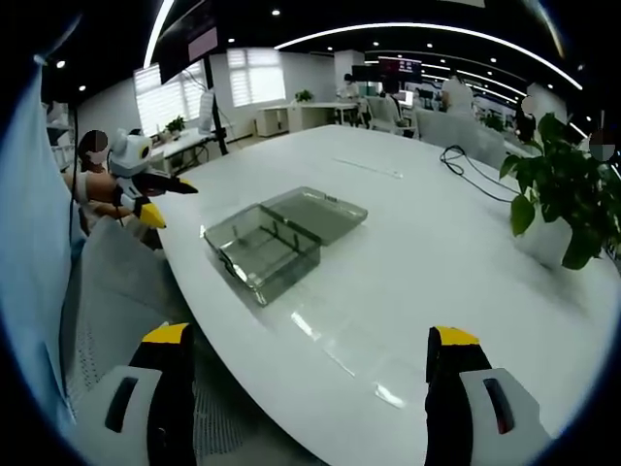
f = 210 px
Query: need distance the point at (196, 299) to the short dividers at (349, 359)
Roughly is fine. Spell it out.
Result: Two hundred twenty-three millimetres.
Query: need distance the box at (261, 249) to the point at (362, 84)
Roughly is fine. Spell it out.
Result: Three thousand nine hundred millimetres.
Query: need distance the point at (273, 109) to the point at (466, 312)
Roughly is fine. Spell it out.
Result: Four thousand eight hundred eighty millimetres.
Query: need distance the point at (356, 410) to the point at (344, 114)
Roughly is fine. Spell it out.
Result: Four thousand two hundred fifty-three millimetres.
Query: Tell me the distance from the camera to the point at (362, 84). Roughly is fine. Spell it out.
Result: Two thousand eight hundred seventy-nine millimetres.
